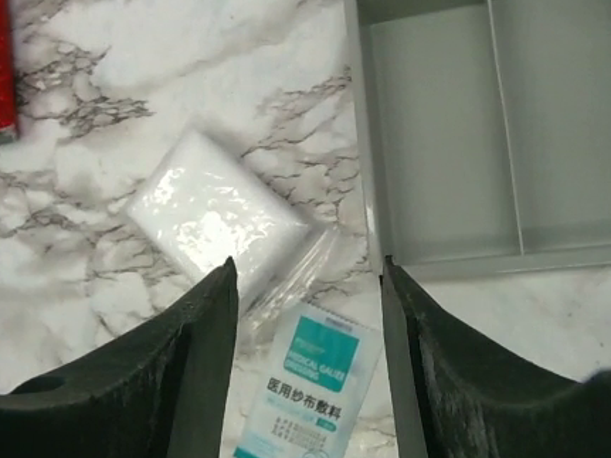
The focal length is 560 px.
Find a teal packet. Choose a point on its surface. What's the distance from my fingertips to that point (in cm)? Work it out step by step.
Where the fingertips would meet: pixel (308, 281), depth ~ 14.9 cm
Teal packet: pixel (316, 399), depth ~ 30.7 cm
Ahead = object depth - fingertip depth = 30.7 - 14.9 = 15.8 cm
Right of the fingertips ~ -0.2 cm
Down from the fingertips ~ 8.6 cm
Distance = sqrt(ahead**2 + right**2 + down**2) = sqrt(15.8**2 + (-0.2)**2 + 8.6**2) = 18.0 cm
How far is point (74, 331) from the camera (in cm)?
35.5
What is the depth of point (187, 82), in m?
0.349
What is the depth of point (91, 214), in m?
0.359
